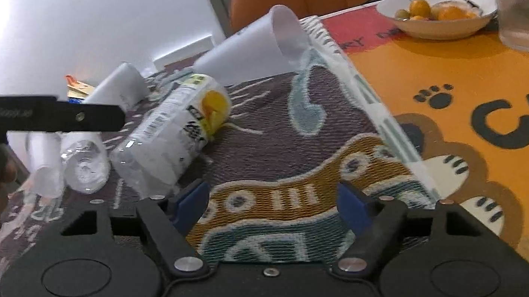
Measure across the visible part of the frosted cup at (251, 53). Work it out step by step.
Physical size: about 6.7 cm
Opposite edges: (237, 32), (267, 77)
Size in pixels = sqrt((267 - 237)^2 + (77 - 32)^2) = 54 px
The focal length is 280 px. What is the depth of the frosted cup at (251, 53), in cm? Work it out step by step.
Distance = focal length * physical size / size in pixels = 280 * 6.7 / 54 = 34.7 cm
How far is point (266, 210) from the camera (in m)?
0.18
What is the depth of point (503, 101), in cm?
19.3
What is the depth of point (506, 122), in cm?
17.4
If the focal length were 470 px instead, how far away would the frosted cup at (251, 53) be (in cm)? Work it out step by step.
Distance = focal length * physical size / size in pixels = 470 * 6.7 / 54 = 58.3 cm
